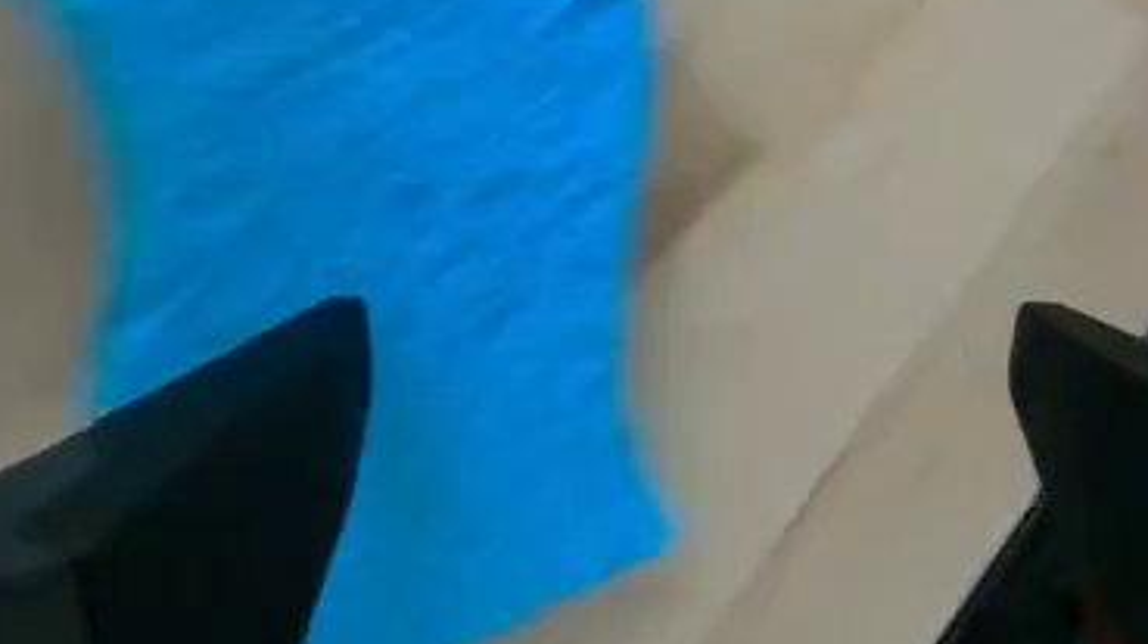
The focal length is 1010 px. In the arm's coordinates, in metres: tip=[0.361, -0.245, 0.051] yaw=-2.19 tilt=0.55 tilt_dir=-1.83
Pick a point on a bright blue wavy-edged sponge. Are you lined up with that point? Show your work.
Bright blue wavy-edged sponge: at (346, 144)
Going straight down, the gripper lands at: (592, 297)
Error right in the picture ≈ -0.031 m
Error up in the picture ≈ 0.022 m
Picture right, in the arm's axes = (cos(yaw), sin(yaw)) = (cos(-2.19), sin(-2.19)) = (-0.580, -0.814)
Picture up, in the arm's axes = (-sin(yaw), cos(yaw)) = (0.814, -0.580)
Move = error right × picture right + error up × picture up = -0.031 × (-0.580, -0.814) + 0.022 × (0.814, -0.580) = (0.036, 0.012) m
New position = tip + move = (0.361, -0.245) + (0.036, 0.012) = (0.397, -0.233) m
Length of the move = √(0.036² + 0.012²) = 0.038 m
Lined up (within 0.02 m)? 0.038 ≥ 0.02, so no
